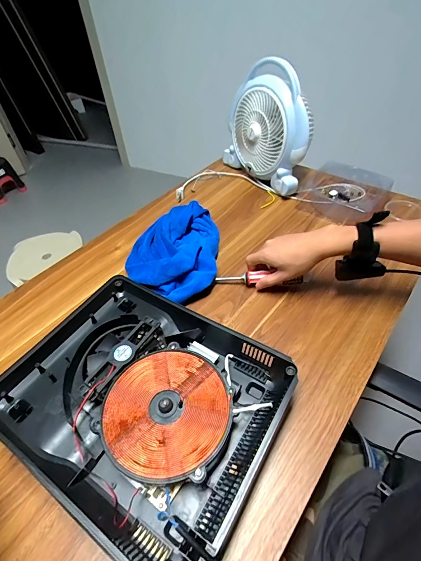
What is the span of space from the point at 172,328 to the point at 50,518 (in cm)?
26.8

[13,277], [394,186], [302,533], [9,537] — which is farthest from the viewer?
[13,277]

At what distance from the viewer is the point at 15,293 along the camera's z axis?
600 millimetres

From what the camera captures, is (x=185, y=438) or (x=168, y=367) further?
(x=168, y=367)

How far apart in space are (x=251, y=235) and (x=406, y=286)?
0.992 feet

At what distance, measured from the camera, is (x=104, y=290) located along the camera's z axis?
521 mm

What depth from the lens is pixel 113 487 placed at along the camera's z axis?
0.362 meters

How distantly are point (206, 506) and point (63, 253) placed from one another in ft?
3.424

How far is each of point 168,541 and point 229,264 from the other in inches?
16.85

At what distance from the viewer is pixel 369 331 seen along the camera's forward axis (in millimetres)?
505

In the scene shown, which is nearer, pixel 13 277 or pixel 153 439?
pixel 153 439

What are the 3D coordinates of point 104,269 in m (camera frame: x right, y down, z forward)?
(-0.218, -0.022, 0.645)

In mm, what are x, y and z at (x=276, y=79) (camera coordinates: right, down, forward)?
(145, -440, 689)

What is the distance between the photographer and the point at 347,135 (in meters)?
0.657

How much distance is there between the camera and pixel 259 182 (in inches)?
32.54

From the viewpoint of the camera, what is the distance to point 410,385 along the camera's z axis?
53.7 cm

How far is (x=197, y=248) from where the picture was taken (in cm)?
59.0

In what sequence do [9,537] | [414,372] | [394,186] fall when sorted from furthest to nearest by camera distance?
[394,186]
[414,372]
[9,537]

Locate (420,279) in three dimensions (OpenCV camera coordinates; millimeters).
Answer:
(340, -2, 510)

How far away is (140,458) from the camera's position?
34.6 cm

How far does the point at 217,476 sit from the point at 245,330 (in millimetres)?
215

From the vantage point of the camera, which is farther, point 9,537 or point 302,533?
point 302,533

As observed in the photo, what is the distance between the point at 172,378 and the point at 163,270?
20.4 cm
